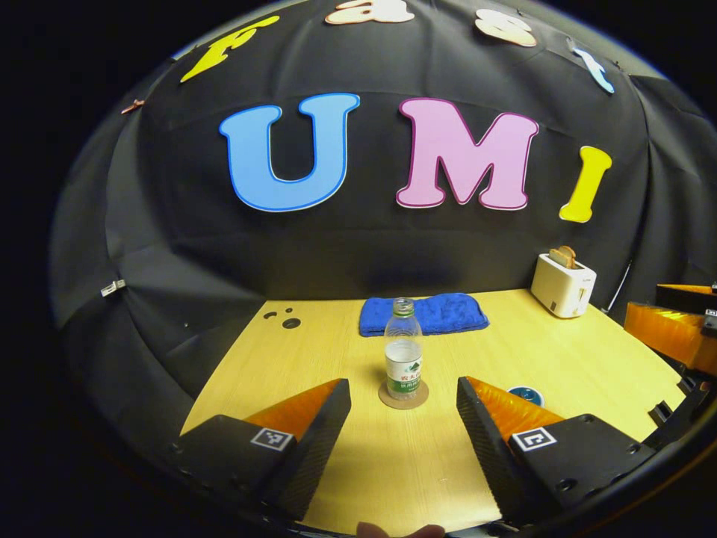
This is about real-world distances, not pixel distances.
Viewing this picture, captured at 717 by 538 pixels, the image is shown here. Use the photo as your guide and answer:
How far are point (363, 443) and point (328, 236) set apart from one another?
1.663ft

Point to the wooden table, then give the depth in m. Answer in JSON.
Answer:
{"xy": [584, 359], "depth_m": 0.350}

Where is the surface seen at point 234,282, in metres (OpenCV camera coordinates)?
(-0.379, 0.041, 0.665)

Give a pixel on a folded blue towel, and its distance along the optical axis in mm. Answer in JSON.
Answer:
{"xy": [423, 314], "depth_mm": 620}

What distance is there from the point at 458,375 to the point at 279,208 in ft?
1.857

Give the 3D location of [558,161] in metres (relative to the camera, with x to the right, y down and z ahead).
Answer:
(0.539, -0.365, 0.443)

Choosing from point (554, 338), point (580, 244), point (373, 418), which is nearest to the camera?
point (373, 418)

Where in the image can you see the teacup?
(526, 394)

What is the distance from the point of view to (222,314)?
699 mm

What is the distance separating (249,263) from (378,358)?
1.460 feet

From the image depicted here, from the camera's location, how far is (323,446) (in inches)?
3.35

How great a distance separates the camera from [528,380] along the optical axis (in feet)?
1.158

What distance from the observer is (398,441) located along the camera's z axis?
28.7 cm

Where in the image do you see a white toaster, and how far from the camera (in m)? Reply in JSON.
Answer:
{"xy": [563, 284], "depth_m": 0.510}

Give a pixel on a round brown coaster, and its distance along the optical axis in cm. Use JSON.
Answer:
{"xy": [406, 405], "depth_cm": 35.9}

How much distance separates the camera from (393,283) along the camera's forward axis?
683 mm

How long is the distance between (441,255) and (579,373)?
50.7 cm

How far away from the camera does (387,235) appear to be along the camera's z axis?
59.4cm

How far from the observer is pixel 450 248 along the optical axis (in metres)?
0.614

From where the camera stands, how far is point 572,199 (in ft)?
1.624

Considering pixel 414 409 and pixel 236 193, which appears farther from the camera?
pixel 236 193

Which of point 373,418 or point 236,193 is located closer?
point 373,418

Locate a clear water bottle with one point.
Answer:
[403, 347]
